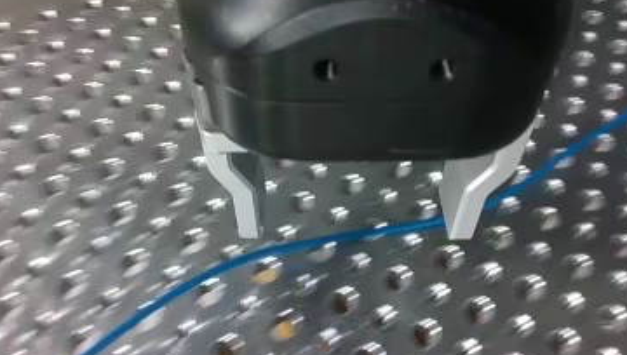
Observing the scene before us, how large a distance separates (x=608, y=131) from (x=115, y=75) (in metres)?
0.20

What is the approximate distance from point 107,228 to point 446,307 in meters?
0.12

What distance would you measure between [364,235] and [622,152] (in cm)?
11.0

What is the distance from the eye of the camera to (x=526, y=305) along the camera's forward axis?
17.5 cm

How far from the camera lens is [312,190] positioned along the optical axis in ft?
0.64

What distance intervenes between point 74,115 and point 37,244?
0.181ft

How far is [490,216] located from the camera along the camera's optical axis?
19.2 cm

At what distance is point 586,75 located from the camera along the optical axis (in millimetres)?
229

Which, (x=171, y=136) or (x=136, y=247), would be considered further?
(x=171, y=136)

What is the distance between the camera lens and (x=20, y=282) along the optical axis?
0.17 meters

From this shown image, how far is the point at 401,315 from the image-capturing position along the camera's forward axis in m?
0.17

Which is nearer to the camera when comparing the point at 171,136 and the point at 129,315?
the point at 129,315

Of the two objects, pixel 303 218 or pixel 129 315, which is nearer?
pixel 129 315

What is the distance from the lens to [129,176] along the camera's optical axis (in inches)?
7.76

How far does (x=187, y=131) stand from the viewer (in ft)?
0.68

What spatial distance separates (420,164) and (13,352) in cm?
15.2

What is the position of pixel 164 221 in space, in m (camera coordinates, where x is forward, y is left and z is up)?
(0.187, 0.053, -0.016)

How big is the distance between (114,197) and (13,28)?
10.2 cm

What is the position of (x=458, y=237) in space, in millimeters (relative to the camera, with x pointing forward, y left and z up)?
(173, -48, -20)

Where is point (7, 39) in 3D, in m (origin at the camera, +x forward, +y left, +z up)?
(0.232, 0.131, 0.059)

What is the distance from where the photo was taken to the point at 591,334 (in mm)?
170
